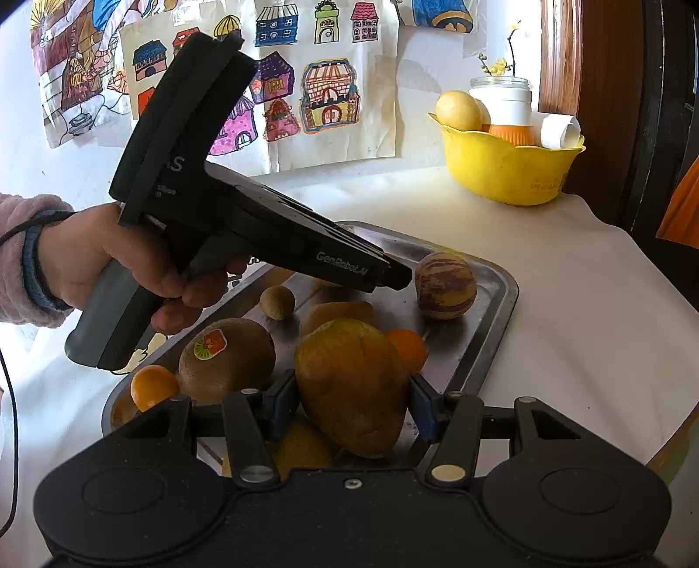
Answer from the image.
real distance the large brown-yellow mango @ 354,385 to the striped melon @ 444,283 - 4.7 in
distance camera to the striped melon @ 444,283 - 8.5 in
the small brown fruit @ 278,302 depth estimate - 9.5 in
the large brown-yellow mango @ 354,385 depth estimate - 4.8 in
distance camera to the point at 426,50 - 14.3 in
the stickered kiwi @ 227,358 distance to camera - 6.7 in
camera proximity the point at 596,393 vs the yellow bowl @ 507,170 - the point at 596,393
